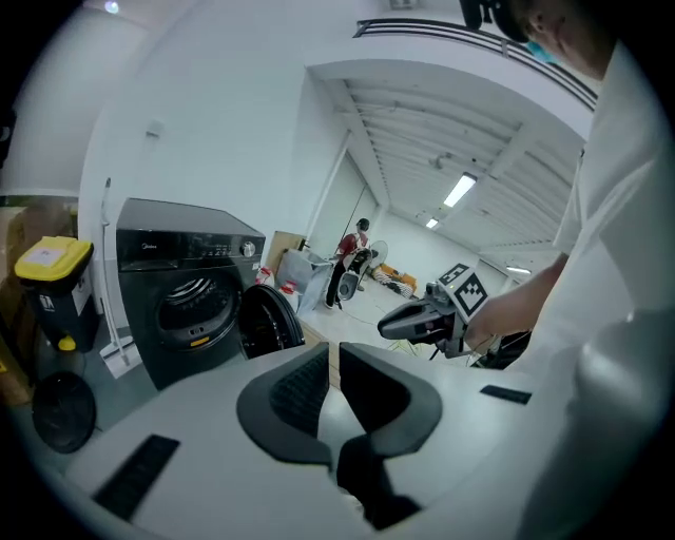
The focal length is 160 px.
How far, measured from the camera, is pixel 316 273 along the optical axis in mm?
1923

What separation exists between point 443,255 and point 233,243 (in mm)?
5915

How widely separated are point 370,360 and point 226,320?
915mm

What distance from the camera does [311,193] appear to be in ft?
6.448

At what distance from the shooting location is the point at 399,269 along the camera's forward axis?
17.938ft

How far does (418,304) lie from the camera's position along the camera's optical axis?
0.280 metres

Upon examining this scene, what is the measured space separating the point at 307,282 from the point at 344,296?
846 millimetres

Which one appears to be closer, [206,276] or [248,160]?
[206,276]

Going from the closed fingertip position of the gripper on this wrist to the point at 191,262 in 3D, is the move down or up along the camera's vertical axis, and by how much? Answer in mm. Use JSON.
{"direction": "up", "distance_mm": 74}

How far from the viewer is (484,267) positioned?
4.633m

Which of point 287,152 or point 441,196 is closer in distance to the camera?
point 287,152

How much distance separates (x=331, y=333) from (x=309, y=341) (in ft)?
1.500

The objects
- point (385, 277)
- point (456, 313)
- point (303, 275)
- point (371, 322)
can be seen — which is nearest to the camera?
point (456, 313)

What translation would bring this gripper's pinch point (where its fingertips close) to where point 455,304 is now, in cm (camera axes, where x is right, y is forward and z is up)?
(17.3, 9.8, -0.2)

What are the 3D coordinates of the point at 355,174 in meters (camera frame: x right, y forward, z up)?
(0.380, 2.900, 1.873)

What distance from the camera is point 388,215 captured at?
545.7 centimetres

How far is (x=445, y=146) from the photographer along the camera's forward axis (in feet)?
4.855

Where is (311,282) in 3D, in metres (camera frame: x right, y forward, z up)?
(-0.304, 1.893, -0.169)

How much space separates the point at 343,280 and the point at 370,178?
8.393ft

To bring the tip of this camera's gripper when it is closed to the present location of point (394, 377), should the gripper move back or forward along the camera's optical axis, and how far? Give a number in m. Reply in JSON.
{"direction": "back", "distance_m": 0.047}

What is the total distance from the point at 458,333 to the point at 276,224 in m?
1.838

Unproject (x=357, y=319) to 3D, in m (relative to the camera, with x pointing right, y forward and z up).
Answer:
(0.345, 2.652, -0.878)

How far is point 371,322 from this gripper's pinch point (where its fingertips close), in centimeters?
283.6

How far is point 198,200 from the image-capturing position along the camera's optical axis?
0.883 m

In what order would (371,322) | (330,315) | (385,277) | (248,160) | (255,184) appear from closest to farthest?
(248,160) → (255,184) → (330,315) → (371,322) → (385,277)

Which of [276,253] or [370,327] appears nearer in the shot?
[276,253]

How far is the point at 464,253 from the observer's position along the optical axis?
4.602 m
